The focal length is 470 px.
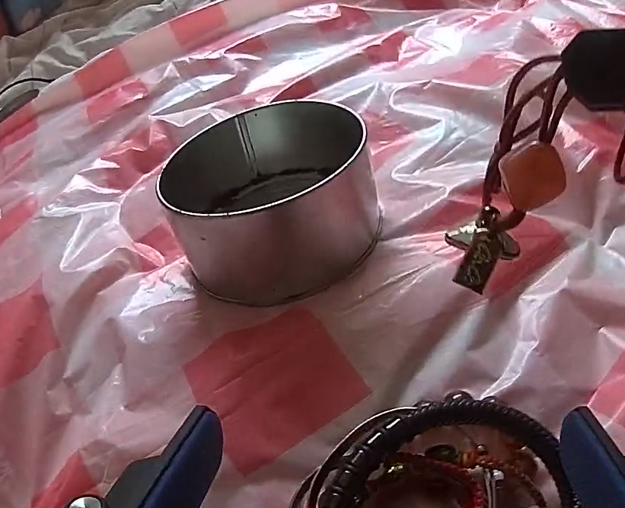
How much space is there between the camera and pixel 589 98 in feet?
0.30

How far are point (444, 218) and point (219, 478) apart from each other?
0.15 meters

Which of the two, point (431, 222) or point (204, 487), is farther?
point (431, 222)

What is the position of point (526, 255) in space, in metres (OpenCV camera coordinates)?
(0.092, 0.000, 0.188)

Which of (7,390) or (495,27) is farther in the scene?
(495,27)

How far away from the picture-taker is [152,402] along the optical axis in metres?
0.17

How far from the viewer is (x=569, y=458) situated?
92 mm

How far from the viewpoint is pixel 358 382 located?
0.17 m

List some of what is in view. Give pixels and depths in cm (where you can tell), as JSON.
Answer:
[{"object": "tin", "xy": [270, 216], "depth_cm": 17.6}, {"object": "red cord necklace", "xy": [533, 178]}]

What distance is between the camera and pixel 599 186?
0.665ft

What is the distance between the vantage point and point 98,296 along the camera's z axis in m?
0.22

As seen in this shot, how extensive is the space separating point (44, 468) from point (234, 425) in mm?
103

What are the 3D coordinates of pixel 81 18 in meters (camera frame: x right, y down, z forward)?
(-0.408, -0.400, 0.662)

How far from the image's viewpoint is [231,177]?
0.843 ft

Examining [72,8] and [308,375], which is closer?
[308,375]

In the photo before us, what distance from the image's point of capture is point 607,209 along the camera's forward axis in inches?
7.71

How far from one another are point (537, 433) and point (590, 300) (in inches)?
2.81

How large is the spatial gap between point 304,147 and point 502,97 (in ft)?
0.39
